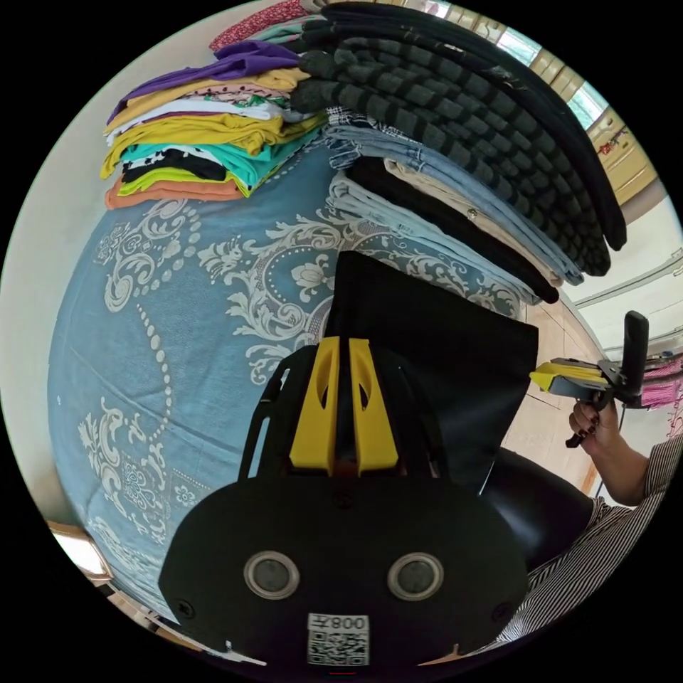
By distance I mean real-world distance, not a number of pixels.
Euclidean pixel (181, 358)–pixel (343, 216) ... 0.348 metres.
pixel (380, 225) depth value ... 0.302 metres.
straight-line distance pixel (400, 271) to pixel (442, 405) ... 0.205 metres.
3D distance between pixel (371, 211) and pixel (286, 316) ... 0.210 metres.
